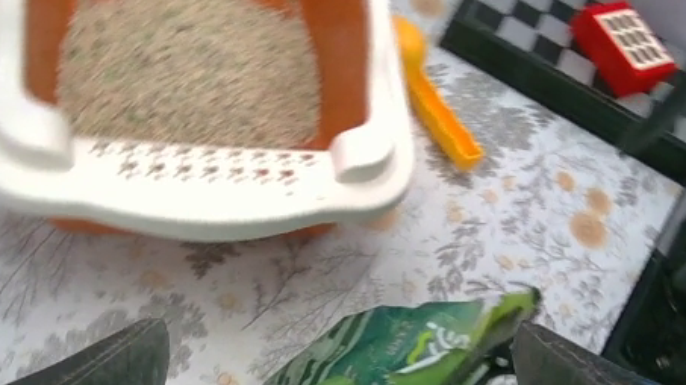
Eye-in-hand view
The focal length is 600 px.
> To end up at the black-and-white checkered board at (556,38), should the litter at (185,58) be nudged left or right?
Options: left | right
right
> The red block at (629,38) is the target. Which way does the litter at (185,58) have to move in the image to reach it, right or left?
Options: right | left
right
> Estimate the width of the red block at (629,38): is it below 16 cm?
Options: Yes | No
Yes
